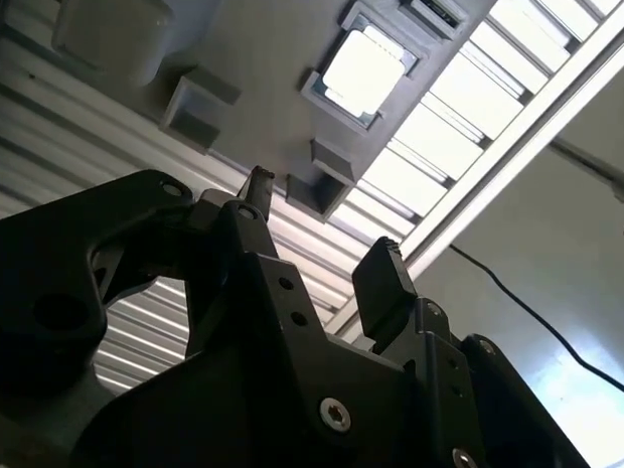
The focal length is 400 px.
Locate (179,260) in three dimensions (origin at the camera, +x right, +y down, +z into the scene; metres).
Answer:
(-0.034, 0.007, 0.102)

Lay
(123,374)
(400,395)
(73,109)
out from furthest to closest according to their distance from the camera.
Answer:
(123,374), (73,109), (400,395)

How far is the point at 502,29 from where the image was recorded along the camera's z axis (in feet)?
0.861

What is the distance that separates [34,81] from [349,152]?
226 millimetres

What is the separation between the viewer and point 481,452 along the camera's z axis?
0.070 m

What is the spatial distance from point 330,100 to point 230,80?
0.226ft

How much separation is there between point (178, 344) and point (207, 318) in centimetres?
34.8

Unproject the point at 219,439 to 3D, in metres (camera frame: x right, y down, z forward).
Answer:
(-0.014, 0.031, 0.060)

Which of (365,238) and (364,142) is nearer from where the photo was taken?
(364,142)

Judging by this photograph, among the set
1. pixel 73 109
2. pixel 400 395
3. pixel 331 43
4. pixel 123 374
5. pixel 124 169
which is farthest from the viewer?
pixel 123 374

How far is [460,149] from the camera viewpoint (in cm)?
30.5

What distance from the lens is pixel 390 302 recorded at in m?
0.128

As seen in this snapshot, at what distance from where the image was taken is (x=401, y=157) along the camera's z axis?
308 millimetres

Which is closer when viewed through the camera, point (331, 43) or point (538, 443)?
point (538, 443)

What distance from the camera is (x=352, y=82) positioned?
25.6 cm

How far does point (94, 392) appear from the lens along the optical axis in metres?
0.062

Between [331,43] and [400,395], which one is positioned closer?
[400,395]

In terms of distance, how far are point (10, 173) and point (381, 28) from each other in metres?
0.296

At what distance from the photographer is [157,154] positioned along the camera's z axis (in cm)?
30.1

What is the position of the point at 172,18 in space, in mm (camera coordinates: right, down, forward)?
(-48, -74, 135)

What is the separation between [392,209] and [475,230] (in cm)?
43.0

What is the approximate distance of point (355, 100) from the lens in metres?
0.263

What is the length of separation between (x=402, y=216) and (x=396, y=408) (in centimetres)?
26.8
